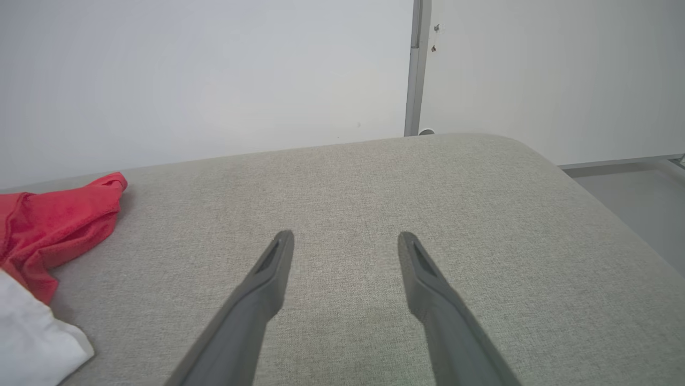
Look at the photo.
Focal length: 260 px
Q1. How far is point (427,288) from me, looking through this camera, in m? Return JSON.
A1. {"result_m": 0.079}

Q2. Is the gap between the camera and the garment at (53,224) smaller than 0.5 metres? Return JSON.
A2. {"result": true}

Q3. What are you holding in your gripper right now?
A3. Nothing, the gripper is open and empty

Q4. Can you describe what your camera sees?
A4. Two grey gripper fingers reach over a mostly empty grey-beige surface with a rounded corner, with red and white cloth at the left edge and white panels behind.

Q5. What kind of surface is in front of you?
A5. A grey-beige, fabric-like surface

Q6. What is the depth value of point (227,235), in m? Return JSON.
A6. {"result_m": 0.262}

